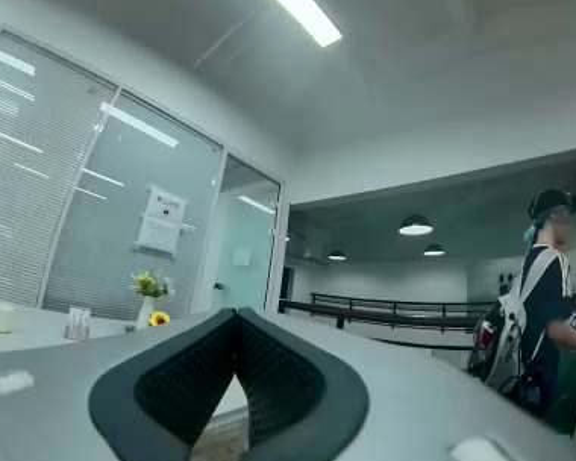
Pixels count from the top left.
Which one is more distant from the lens: pixel (366, 181) or pixel (396, 238)?
[A] pixel (396, 238)
[B] pixel (366, 181)
Answer:
A
From the camera's point of view, is pixel (294, 231) more than 4 metres away?
[A] Yes
[B] No
Answer:
A
Judging from the image, how far is pixel (269, 214) from pixel (294, 231)?
[A] 0.87 metres
[B] 1.55 metres
[C] 2.75 metres
Answer:
C
Quick sanity check: pixel (103, 254) more than 0.9 metres out from the camera?
[A] Yes
[B] No
Answer:
A
How far from pixel (396, 238) is pixel (187, 128)?
[A] 7.75 metres
[B] 15.23 metres
[C] 5.53 metres
[D] 10.87 metres
Answer:
C
Less than 3 metres from the camera: is that where pixel (187, 128) is?
[A] No
[B] Yes
Answer:
B
Pixel (269, 214) or pixel (212, 76), farther from camera?
[A] pixel (212, 76)
[B] pixel (269, 214)
Answer:
B
